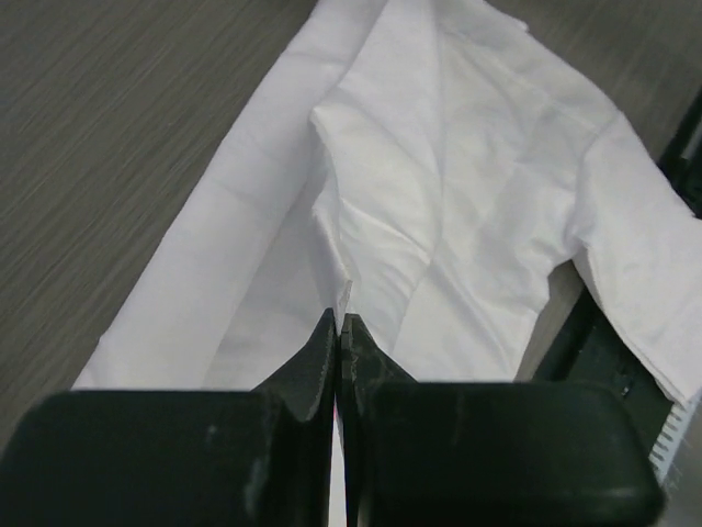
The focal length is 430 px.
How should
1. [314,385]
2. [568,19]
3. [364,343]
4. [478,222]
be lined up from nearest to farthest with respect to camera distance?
[314,385], [364,343], [478,222], [568,19]

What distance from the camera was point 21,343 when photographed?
0.374 metres

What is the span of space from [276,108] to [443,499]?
0.440 meters

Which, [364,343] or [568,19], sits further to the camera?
[568,19]

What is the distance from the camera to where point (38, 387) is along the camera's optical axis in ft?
1.208

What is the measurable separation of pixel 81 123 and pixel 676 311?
617 millimetres

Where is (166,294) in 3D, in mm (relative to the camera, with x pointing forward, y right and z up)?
(388, -168, -26)

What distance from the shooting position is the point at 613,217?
42.9cm

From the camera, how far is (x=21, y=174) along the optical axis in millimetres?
402

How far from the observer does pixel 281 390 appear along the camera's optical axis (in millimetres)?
82

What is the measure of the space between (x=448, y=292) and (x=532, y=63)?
0.265 metres

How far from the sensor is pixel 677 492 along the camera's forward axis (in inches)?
15.96

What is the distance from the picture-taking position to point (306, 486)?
0.057 metres

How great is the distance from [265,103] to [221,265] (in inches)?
6.55

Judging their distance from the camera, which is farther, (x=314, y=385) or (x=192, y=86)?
(x=192, y=86)

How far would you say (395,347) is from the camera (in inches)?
15.85

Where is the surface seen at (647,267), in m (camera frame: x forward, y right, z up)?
(0.431, 0.299, -0.001)

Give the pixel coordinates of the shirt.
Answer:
[440, 198]
